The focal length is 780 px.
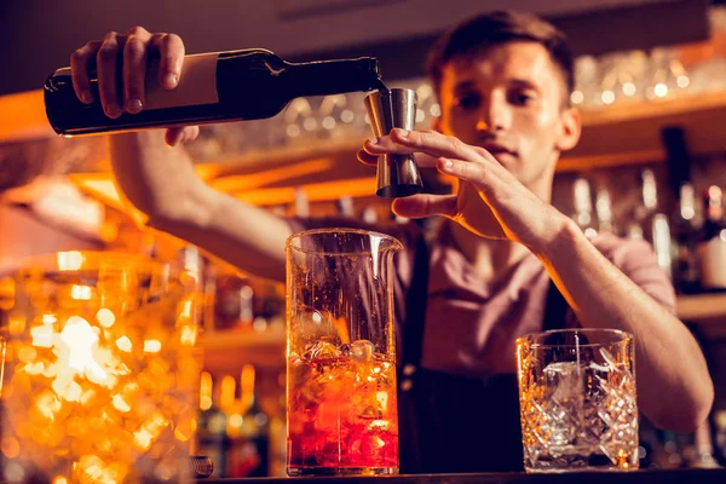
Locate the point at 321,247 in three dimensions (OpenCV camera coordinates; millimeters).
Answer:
(-37, 5, 693)

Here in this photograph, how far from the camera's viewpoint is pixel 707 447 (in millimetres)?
1981

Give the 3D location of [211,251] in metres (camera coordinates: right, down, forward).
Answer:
(-0.28, 0.02, 1.46)

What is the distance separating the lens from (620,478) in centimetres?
45

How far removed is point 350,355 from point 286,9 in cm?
135

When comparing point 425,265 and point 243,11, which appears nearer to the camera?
point 425,265

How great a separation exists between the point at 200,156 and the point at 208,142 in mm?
95

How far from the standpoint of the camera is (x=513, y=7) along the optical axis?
177cm

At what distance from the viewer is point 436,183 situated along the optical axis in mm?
2260

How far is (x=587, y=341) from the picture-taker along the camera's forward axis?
65 cm

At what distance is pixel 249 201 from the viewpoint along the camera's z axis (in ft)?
8.75

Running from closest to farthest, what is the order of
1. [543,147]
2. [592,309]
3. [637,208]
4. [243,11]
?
[592,309]
[543,147]
[243,11]
[637,208]

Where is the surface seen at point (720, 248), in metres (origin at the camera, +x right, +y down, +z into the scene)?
(0.88, 0.02, 1.93)

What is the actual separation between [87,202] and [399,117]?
276cm

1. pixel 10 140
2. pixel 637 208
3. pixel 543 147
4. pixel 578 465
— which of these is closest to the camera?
pixel 578 465

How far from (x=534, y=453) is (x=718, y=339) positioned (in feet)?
5.69

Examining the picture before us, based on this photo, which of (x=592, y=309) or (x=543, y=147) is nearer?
(x=592, y=309)

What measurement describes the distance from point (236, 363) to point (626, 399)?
79.2 inches

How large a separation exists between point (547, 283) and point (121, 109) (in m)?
0.87

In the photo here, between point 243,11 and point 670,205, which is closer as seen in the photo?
point 243,11

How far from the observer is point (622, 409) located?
0.64m

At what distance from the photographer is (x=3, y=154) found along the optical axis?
301 cm

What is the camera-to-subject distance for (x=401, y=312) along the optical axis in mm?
1448
